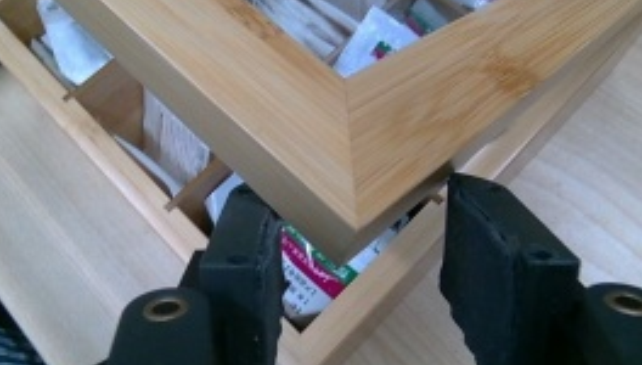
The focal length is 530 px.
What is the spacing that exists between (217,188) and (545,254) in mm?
152

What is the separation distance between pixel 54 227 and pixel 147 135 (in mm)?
82

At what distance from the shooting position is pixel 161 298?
0.236ft

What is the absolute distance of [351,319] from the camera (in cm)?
17.5

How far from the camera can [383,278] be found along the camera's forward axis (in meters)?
0.17

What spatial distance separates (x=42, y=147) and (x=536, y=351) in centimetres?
29.2

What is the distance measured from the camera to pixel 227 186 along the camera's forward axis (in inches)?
8.16

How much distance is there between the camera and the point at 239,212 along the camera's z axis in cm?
9.1

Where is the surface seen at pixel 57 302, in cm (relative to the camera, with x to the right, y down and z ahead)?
(-13.2, 6.0, 26.2)

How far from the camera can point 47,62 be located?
0.25 metres

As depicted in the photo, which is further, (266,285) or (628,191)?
(628,191)

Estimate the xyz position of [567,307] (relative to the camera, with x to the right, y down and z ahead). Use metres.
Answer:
(0.034, 0.017, 0.073)

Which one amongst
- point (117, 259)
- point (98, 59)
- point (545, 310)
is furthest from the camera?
point (117, 259)

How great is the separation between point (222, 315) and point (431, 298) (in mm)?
190

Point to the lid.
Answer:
(314, 118)

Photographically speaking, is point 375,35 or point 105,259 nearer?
point 375,35

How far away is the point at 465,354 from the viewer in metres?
0.24

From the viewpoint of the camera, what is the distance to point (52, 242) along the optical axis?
274mm
